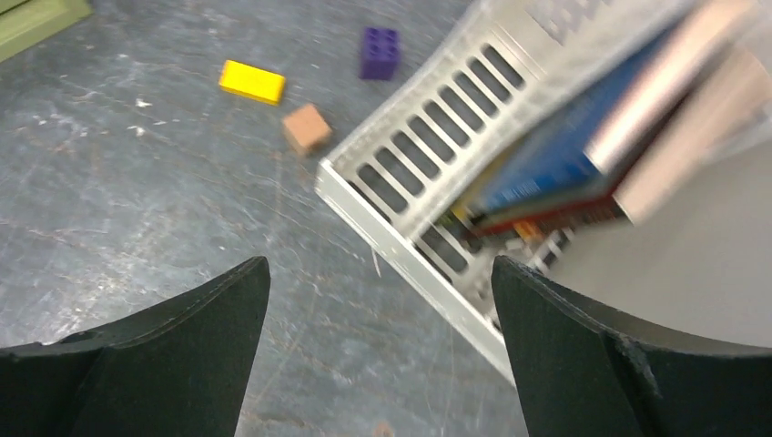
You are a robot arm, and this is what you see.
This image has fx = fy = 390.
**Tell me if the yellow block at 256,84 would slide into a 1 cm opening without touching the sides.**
No.

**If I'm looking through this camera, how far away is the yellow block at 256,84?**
About 13.7 in.

